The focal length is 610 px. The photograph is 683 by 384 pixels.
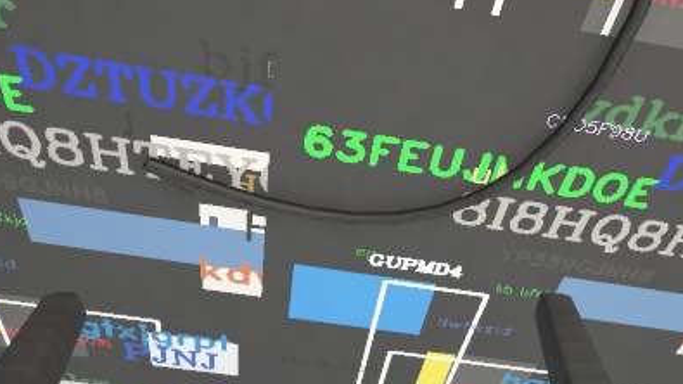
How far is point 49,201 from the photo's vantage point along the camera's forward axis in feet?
0.754

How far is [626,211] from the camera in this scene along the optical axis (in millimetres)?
205

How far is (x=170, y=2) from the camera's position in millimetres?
170

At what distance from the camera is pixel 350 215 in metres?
0.215

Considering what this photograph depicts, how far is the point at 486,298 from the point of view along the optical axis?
9.63 inches

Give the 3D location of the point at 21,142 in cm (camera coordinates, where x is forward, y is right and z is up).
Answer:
(21.1, -10.5, 1.6)

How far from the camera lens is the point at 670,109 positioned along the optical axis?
0.176m

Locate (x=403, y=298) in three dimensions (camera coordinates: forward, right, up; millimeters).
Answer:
(249, 26, -43)

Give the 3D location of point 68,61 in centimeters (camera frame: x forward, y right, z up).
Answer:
(18.7, -8.0, 3.9)

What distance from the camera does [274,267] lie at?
0.244 meters

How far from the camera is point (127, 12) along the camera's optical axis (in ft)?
0.570

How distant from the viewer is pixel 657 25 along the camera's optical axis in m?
0.158
